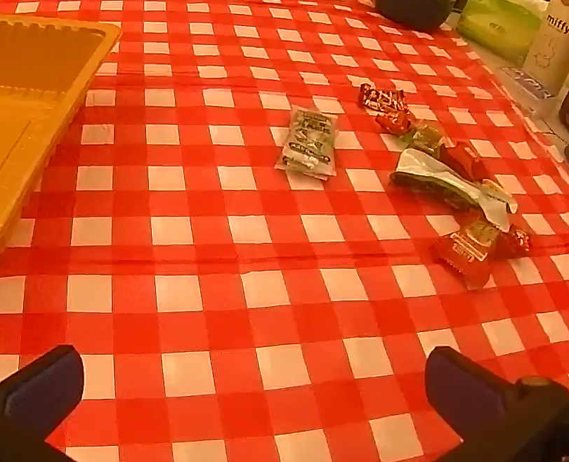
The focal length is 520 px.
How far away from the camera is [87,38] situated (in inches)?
16.47

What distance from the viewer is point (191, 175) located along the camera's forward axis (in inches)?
15.80

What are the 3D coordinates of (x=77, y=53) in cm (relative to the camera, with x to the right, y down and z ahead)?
(-18.4, -16.0, 42.4)

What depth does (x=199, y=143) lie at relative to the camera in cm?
43.2

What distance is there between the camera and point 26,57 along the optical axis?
0.422m

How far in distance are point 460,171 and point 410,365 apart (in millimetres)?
208

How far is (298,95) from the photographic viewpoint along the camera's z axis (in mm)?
518

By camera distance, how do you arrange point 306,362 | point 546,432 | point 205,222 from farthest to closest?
point 205,222 > point 306,362 > point 546,432

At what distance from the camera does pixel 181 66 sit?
20.22 inches

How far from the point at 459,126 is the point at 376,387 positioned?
34.7 cm

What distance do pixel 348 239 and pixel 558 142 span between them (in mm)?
381

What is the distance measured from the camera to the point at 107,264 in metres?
0.324

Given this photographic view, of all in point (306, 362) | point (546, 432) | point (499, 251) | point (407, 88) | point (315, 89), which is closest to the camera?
point (546, 432)

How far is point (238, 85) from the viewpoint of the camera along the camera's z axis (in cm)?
50.6

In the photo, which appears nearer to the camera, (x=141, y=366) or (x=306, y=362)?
(x=141, y=366)

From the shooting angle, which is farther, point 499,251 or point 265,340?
point 499,251

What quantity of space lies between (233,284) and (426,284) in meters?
0.140

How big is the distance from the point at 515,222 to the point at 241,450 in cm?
32.6

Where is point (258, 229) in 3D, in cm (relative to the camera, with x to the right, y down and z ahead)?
(-1.9, -0.1, 37.5)

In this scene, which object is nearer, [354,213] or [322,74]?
[354,213]

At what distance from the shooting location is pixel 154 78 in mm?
487

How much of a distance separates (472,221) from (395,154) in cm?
10.9

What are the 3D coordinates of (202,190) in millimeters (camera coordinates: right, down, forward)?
(-62, -31, 393)
